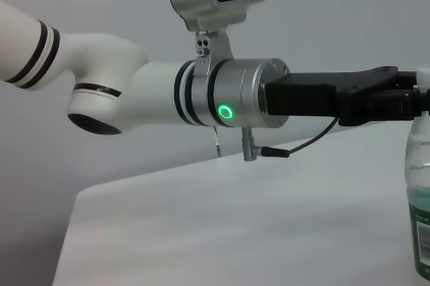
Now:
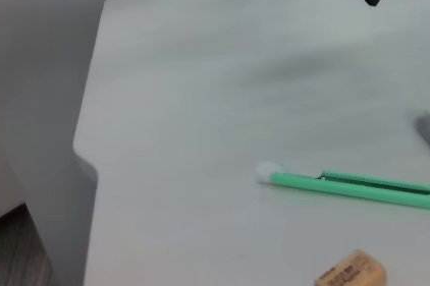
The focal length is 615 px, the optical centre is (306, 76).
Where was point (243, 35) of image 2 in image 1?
[216, 229]
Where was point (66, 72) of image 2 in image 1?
[31, 271]
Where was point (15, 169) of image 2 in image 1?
out of view
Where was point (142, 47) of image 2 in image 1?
[111, 246]
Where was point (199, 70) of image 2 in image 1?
[169, 272]
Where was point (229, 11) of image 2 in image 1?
[203, 203]
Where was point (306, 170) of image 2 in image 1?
out of view
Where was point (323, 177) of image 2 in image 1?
out of view
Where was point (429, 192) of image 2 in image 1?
out of view
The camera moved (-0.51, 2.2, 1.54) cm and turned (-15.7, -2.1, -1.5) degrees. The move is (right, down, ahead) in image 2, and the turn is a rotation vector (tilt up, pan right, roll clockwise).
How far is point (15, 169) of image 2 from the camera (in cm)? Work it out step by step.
Match in image 1: out of view, so can't triangulate
Depth by eye ≈ 94.2 cm
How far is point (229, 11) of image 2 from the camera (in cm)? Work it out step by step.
Match in image 1: (203, 203)
Lens distortion: small
Corrected for the turn = (203, 203) rotated by (15.7, 2.1, 1.5) degrees = (227, 30)
Shift in y = 30 − 11 = 19 px
Pixels from centre = 30 − 76 = -46 px
Depth = (focal length × move down − pixels from centre × move ahead) / shift = (615 × 2.2 − (-46) × 1.54) / 19 = (1353 − (-70.84)) / 19 = 1423.84 / 19 = 74.9 cm
